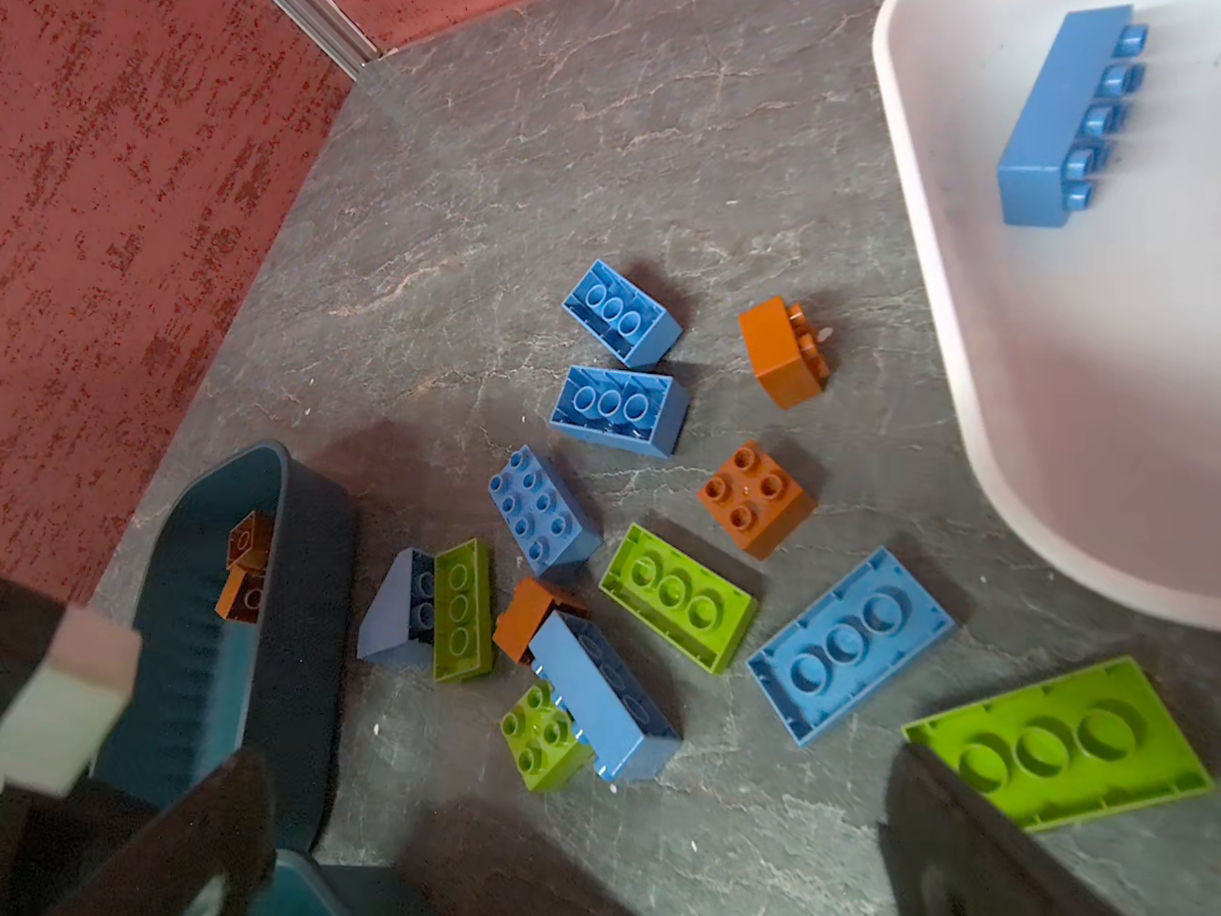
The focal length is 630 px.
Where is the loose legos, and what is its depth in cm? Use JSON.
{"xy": [543, 506], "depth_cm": 31.1}
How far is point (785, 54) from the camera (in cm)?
35.4
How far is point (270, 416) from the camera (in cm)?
56.9
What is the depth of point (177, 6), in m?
0.665
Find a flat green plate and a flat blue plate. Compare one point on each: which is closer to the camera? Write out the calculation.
Flat green plate: at (1059, 744), depth ≈ 17.5 cm
Flat blue plate: at (849, 648), depth ≈ 22.0 cm
Compare the depths: 17.5 < 22.0
Closer: flat green plate
